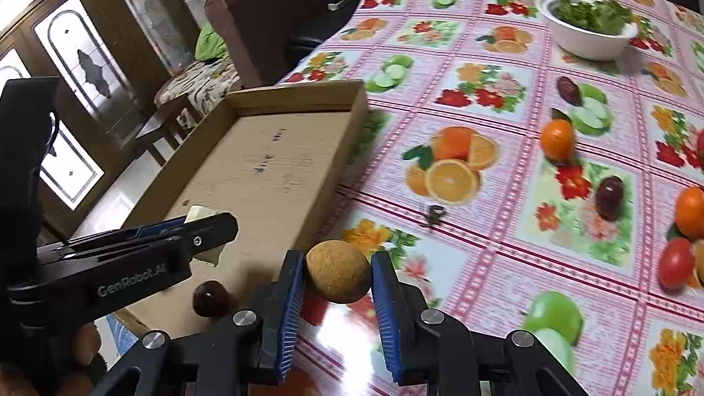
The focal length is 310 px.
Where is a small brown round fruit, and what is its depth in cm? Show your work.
Position in the image: (339, 270)
Endpoints: (328, 240), (351, 302)
Apparent span = sqrt((351 - 328)^2 + (302 - 240)^2) = 66 px
Actual span: about 2.5 cm
Depth = focal length * actual span / apparent span = 310 * 2.5 / 66 = 11.7 cm
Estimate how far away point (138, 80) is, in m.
2.474
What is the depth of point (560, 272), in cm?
15.1
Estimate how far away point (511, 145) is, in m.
0.233
